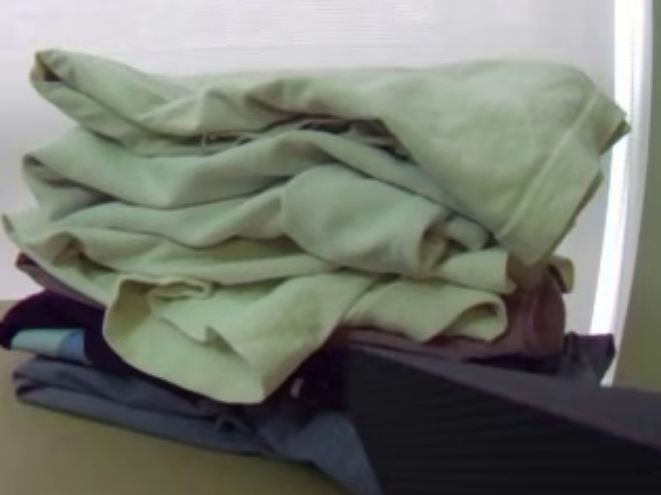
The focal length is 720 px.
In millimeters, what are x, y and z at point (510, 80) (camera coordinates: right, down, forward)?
(94, -81, 353)

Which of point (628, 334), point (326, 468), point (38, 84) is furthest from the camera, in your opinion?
point (628, 334)

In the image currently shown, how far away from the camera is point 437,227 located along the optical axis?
12.14 inches

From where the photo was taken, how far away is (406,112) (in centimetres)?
30.7

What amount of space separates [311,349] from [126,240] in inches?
4.72

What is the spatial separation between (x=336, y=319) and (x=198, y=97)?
0.421ft

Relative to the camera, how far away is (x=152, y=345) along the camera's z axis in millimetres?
354

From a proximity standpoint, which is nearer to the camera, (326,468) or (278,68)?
(326,468)

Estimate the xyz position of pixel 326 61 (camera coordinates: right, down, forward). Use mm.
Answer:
(0, -168, 646)

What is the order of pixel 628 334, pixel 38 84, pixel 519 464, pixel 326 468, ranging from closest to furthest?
pixel 519 464 < pixel 326 468 < pixel 38 84 < pixel 628 334

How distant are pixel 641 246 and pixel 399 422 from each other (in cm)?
78.0

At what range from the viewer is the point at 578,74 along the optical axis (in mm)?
368

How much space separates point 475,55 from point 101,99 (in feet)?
1.414

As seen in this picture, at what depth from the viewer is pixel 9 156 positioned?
1.920ft

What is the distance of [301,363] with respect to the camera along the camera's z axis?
0.328 meters

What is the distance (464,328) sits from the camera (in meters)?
0.318

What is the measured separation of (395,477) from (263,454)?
0.260 m

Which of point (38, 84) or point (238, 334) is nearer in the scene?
point (238, 334)

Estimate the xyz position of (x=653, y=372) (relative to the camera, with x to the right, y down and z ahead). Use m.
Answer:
(0.407, 0.155, 0.819)

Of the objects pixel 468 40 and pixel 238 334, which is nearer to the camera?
pixel 238 334

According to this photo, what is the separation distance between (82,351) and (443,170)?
8.83 inches

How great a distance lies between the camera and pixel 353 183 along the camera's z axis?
324 millimetres

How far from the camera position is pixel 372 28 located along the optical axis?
64.9cm
